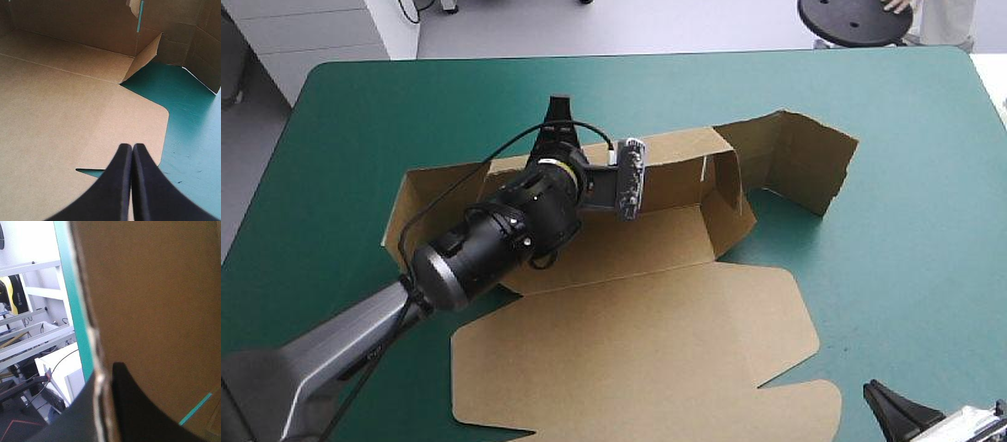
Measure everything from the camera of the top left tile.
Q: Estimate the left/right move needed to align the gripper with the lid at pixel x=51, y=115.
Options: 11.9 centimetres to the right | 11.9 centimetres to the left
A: 11.9 centimetres to the left
